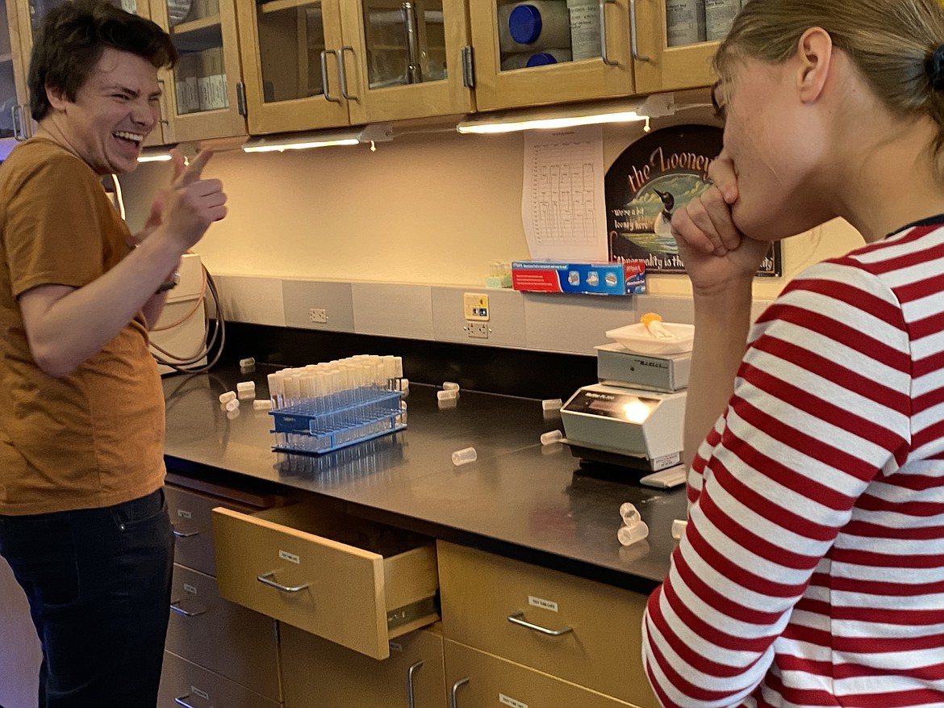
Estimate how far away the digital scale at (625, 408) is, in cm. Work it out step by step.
Edges: (617, 343), (617, 465)
Real span ≈ 20.6 cm
Span in pixels = 465 − 343 = 122 px
Focal length ≈ 1060 px
Depth = focal length × real span / span in pixels = 1060 × 20.6 / 122 = 179.0 cm
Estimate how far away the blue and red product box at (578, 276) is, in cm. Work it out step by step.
Edges: (512, 277), (645, 278)
Real span ≈ 28.3 cm
Span in pixels = √((645 − 512)² + (278 − 277)²) = 133 px
Depth = focal length × real span / span in pixels = 1060 × 28.3 / 133 = 225.5 cm
